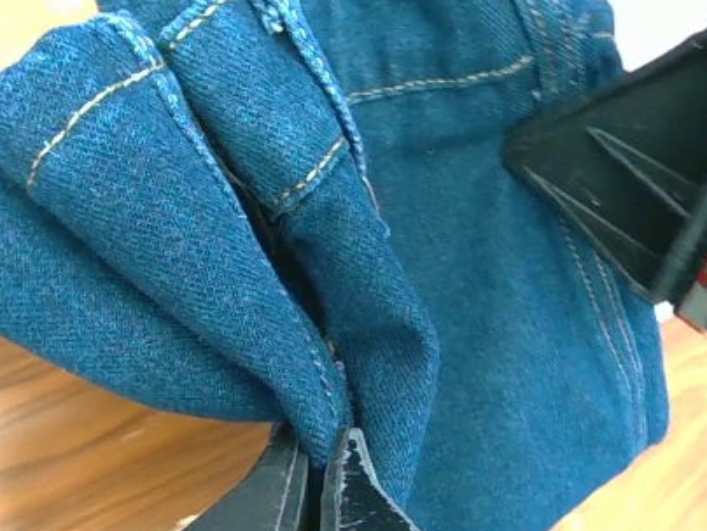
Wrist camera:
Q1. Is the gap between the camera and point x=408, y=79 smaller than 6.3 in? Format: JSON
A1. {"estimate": false}

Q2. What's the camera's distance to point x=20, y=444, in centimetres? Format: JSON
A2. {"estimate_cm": 24.8}

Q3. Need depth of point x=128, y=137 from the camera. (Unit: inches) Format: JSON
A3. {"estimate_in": 4.7}

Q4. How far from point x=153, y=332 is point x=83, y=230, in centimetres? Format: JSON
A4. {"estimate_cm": 2.2}

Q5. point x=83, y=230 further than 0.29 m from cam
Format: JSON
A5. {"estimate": false}

